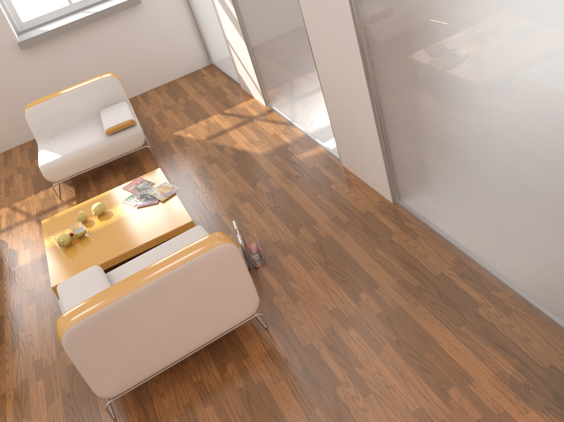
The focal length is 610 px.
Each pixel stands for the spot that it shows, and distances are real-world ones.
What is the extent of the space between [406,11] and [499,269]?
4.38 ft

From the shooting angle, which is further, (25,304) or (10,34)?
(10,34)

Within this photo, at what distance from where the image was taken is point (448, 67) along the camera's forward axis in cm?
267

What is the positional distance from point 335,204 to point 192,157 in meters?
1.72

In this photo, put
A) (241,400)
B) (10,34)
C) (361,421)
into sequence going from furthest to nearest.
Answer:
(10,34)
(241,400)
(361,421)

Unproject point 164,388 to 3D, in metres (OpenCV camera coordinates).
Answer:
(-0.60, 0.92, 3.15)

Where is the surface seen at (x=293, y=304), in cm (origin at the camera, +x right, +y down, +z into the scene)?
(7, 52, 340)

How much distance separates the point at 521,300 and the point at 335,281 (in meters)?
1.00

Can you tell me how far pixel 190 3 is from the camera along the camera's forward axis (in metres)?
6.85

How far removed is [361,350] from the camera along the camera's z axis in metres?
2.98

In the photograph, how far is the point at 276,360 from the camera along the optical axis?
3091 millimetres

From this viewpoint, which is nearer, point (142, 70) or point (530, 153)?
point (530, 153)

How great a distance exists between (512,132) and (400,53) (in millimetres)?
798

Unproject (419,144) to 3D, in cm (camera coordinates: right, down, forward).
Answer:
(73, -36, 325)

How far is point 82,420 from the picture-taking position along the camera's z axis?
3125 millimetres

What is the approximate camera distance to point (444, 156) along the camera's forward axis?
3.06 meters

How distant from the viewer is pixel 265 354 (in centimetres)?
314

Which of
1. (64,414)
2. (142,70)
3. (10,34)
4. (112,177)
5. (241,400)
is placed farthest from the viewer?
(142,70)

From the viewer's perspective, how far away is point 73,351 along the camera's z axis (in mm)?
2750

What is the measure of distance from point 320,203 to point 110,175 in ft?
7.39

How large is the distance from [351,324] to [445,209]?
32.1 inches

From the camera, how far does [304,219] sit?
4.06m
